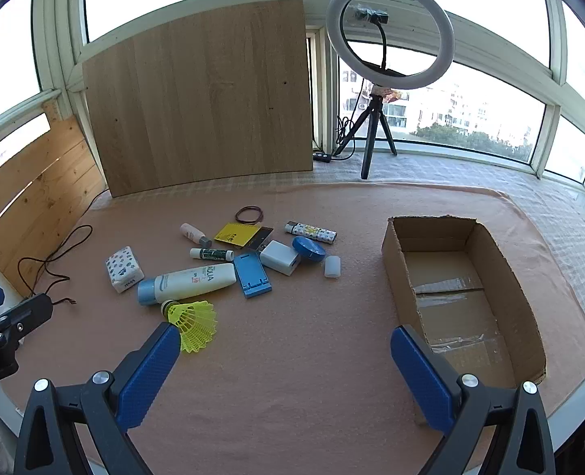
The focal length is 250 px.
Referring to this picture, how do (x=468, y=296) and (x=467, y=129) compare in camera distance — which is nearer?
(x=468, y=296)

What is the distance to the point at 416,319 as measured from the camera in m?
0.22

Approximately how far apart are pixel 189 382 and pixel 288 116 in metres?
0.51

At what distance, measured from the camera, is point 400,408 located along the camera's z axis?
0.649ft

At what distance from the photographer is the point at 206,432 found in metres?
0.19

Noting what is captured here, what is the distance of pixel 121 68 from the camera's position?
1.237ft

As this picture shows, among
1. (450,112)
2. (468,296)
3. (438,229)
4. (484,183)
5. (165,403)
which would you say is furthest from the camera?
(450,112)

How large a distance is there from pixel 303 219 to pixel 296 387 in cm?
27.5

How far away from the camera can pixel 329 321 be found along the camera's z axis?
285 mm

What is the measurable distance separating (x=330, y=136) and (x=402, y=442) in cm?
62.1

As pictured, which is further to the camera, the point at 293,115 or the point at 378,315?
the point at 293,115

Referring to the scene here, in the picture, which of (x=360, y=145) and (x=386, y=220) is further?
(x=360, y=145)

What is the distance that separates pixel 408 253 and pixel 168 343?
0.35m

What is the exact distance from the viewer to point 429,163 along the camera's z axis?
0.60 meters

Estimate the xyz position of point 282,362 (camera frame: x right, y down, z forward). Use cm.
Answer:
(-1.0, 13.6, 25.0)

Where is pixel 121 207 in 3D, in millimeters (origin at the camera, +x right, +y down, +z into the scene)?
(-427, -82, 518)

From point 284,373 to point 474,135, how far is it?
868mm

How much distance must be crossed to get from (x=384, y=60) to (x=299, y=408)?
1.950 feet

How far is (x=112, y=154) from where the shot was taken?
0.50 m

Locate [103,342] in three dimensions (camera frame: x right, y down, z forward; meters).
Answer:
(-0.270, 0.145, 0.258)

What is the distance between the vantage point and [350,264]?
349mm

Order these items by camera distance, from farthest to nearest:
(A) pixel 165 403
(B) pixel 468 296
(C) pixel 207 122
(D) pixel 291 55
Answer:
(C) pixel 207 122 > (D) pixel 291 55 > (B) pixel 468 296 > (A) pixel 165 403

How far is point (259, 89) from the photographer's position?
0.46 m
